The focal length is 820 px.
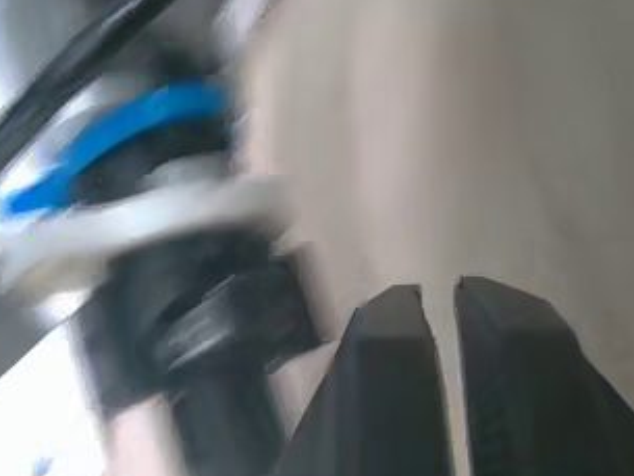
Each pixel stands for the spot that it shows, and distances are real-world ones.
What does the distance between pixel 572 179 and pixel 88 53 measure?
10.9 cm

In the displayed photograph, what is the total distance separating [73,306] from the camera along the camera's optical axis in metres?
0.177

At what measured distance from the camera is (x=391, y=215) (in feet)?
0.886

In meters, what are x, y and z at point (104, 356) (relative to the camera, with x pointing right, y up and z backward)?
(-0.045, -0.025, -0.175)

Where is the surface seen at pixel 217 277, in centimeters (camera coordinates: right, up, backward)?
(-2.1, -0.8, -17.5)

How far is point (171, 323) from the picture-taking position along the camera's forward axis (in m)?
0.171

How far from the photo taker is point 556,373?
2.79 inches

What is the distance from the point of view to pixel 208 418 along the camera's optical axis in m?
0.171

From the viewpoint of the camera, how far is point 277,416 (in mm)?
177

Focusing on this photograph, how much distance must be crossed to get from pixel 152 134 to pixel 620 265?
106mm

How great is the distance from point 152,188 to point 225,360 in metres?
0.042

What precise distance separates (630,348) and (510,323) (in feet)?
0.289

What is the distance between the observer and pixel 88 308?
0.177m

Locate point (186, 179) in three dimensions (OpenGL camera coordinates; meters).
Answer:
(-0.029, 0.013, -0.186)

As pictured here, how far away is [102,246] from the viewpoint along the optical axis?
173 mm

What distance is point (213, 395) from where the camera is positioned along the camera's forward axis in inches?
6.74

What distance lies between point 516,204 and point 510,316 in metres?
0.131
